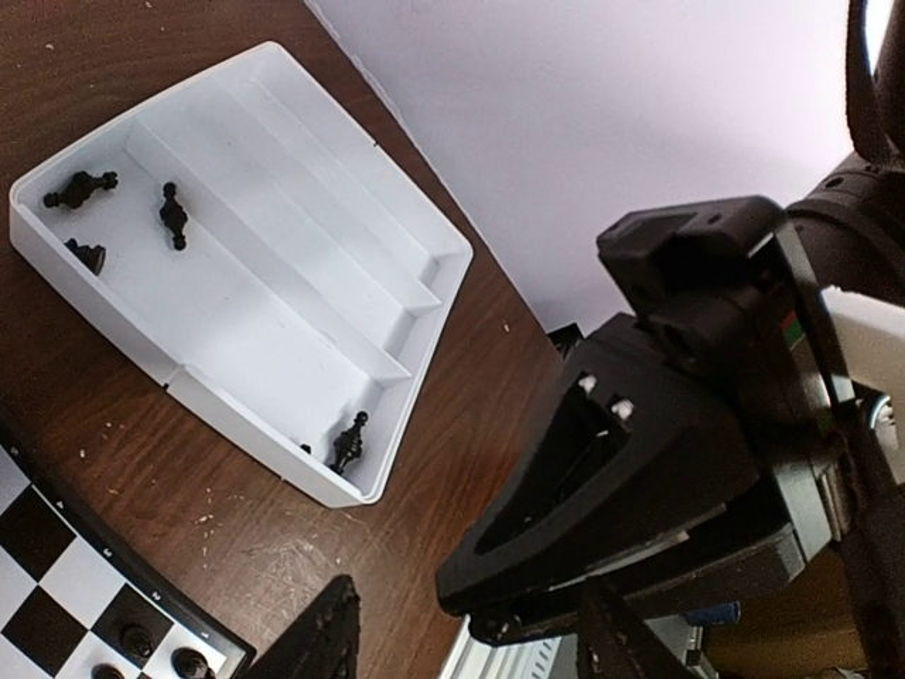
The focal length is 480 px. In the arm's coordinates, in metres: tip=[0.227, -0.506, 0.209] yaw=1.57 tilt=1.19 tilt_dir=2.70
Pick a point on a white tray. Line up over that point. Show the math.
White tray: at (297, 317)
Going straight down, the gripper lands at: (199, 585)
Gap right in the picture ~ 0.024 m
Gap up in the picture ~ 0.183 m
Picture right, in the arm's axes = (cos(yaw), sin(yaw)) = (cos(1.57), sin(1.57)) = (0.001, 1.000)
Picture up, in the arm's axes = (-sin(yaw), cos(yaw)) = (-1.000, 0.001)
Move = gap right * picture right + gap up * picture up = 0.024 * (0.001, 1.000) + 0.183 * (-1.000, 0.001) = (-0.183, 0.024) m
Goal = tip + move = (0.227, -0.506) + (-0.183, 0.024) = (0.044, -0.482) m
Distance to move = sqrt((-0.183)**2 + 0.024**2) = 0.185 m
Lined up before moving (within 0.02 m)? 0.185 >= 0.02, so no
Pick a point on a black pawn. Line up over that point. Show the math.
Black pawn: at (174, 218)
Going straight down, the gripper lands at: (199, 585)
Gap right in the picture ~ -0.083 m
Gap up in the picture ~ 0.198 m
Picture right, in the arm's axes = (cos(yaw), sin(yaw)) = (cos(1.57), sin(1.57)) = (0.001, 1.000)
Picture up, in the arm's axes = (-sin(yaw), cos(yaw)) = (-1.000, 0.001)
Move = gap right * picture right + gap up * picture up = -0.083 * (0.001, 1.000) + 0.198 * (-1.000, 0.001) = (-0.198, -0.083) m
Goal = tip + move = (0.227, -0.506) + (-0.198, -0.083) = (0.029, -0.589) m
Distance to move = sqrt((-0.198)**2 + (-0.083)**2) = 0.215 m
Lined up before moving (within 0.02 m)? 0.215 >= 0.02, so no
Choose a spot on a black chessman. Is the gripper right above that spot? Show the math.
Black chessman: at (82, 184)
Going straight down, the gripper lands at: (199, 585)
Gap right in the picture ~ -0.146 m
Gap up in the picture ~ 0.183 m
Picture right, in the arm's axes = (cos(yaw), sin(yaw)) = (cos(1.57), sin(1.57)) = (0.001, 1.000)
Picture up, in the arm's axes = (-sin(yaw), cos(yaw)) = (-1.000, 0.001)
Move = gap right * picture right + gap up * picture up = -0.146 * (0.001, 1.000) + 0.183 * (-1.000, 0.001) = (-0.183, -0.146) m
Goal = tip + move = (0.227, -0.506) + (-0.183, -0.146) = (0.044, -0.652) m
Distance to move = sqrt((-0.183)**2 + (-0.146)**2) = 0.234 m
Lined up (within 0.02 m)? 0.234 >= 0.02, so no
